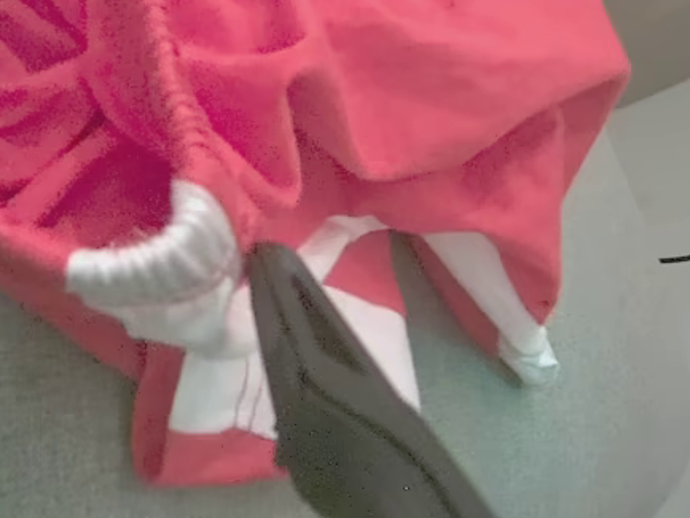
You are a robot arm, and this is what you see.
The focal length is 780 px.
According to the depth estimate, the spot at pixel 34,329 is 14.1cm from the camera.
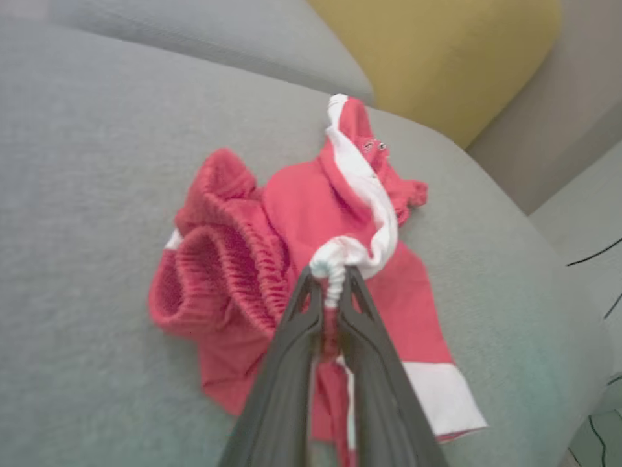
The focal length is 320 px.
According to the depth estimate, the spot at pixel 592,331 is 38.1cm from the camera.
